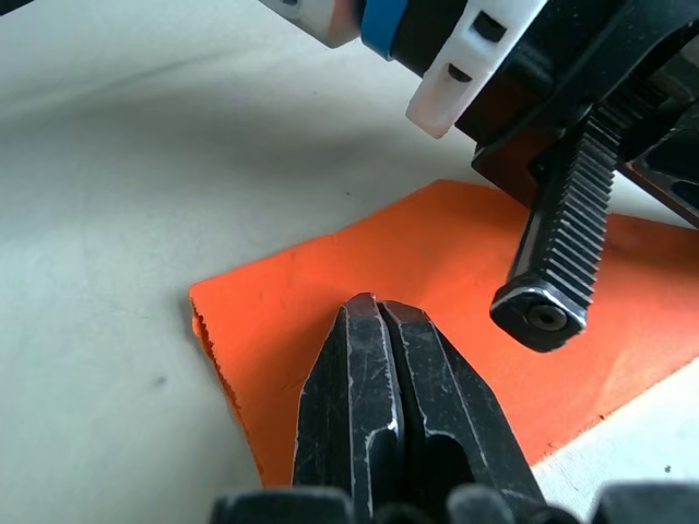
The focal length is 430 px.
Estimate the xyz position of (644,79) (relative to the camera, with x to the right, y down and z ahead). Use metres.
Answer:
(0.060, -0.036, 0.085)

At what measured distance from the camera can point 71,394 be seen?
10.0 centimetres

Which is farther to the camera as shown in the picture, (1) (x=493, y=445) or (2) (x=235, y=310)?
(2) (x=235, y=310)

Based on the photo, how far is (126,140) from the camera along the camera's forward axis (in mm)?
150

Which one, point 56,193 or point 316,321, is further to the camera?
point 56,193

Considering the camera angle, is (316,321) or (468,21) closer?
(468,21)

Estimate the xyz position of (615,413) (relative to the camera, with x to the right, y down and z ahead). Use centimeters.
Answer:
(5.8, 3.4, 9.2)

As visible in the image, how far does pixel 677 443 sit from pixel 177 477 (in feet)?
0.347

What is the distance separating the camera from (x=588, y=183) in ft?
0.266

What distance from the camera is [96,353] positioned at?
0.346ft

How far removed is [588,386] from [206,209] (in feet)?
0.365

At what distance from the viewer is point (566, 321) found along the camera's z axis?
0.064 metres

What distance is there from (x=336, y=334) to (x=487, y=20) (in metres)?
0.063

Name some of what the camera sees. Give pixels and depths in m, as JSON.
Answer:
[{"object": "paper", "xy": [437, 274], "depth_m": 0.110}]

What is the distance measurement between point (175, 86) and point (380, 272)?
0.120 m

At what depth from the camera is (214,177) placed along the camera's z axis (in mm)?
136

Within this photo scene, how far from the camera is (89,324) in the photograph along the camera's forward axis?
0.110 metres

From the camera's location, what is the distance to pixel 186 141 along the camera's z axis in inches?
5.79
